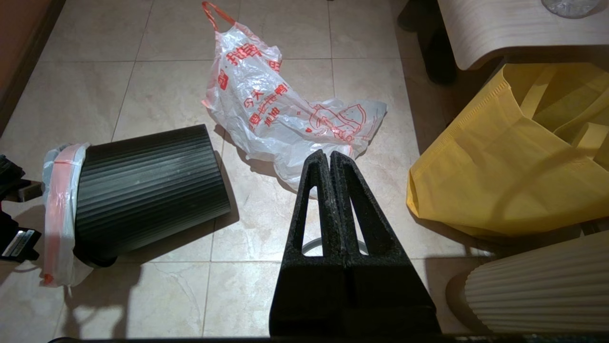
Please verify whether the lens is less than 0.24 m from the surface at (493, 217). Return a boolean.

false

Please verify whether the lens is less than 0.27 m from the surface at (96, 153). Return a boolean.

false

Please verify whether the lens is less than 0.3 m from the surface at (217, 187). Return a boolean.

false

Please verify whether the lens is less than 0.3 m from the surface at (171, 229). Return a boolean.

false

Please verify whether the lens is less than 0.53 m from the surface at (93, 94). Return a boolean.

false

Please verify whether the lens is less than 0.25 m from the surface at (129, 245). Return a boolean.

false

